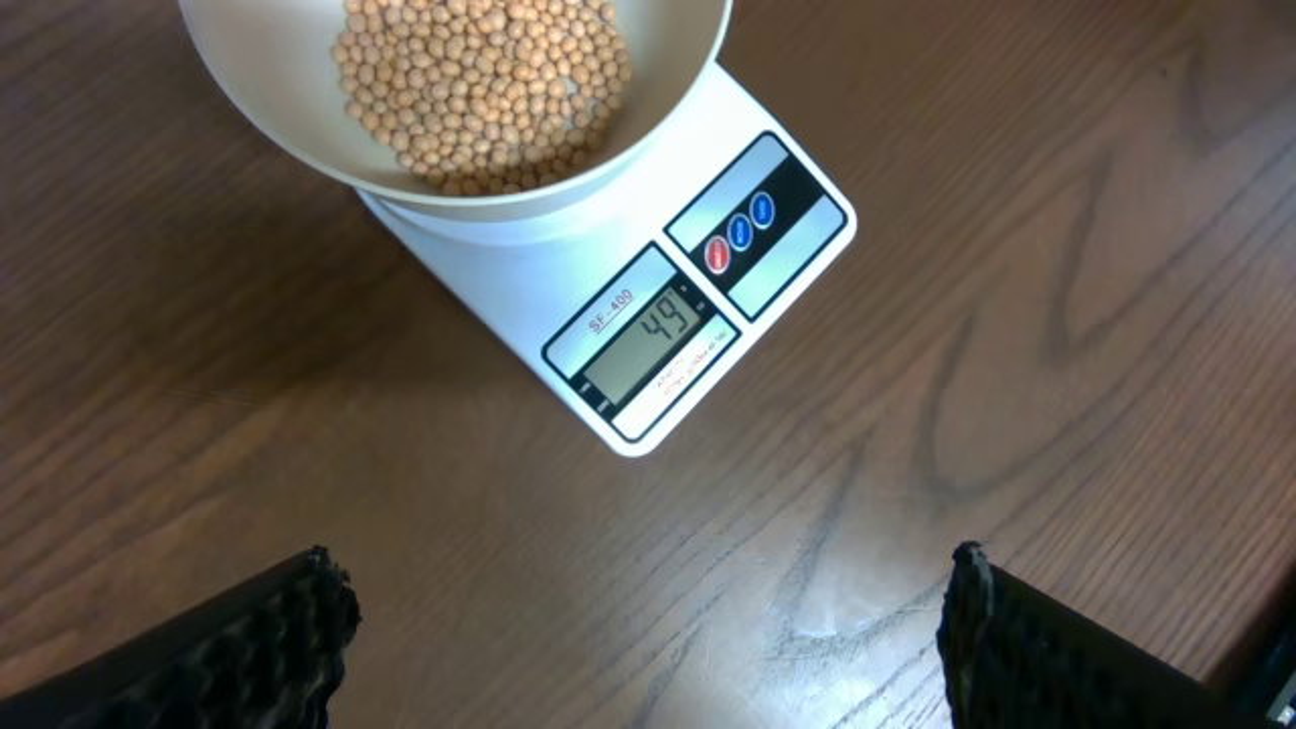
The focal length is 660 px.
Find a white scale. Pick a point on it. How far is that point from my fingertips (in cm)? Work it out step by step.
Where the fingertips would meet: at (647, 598), depth ≈ 9.5 cm
White scale: at (651, 276), depth ≈ 27.5 cm
Forward = object depth - fingertip depth = 27.5 - 9.5 = 18.0 cm
Right of the fingertips ≈ 0.0 cm
Down from the fingertips ≈ -7.1 cm
Straight-line distance = sqrt(forward^2 + right^2 + down^2) = sqrt(18.0^2 + 0.0^2 + (-7.1)^2) = 19.3 cm
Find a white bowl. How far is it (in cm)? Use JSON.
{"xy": [264, 39], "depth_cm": 21.8}
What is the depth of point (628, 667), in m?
0.274
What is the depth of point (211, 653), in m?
0.071
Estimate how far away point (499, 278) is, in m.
0.265
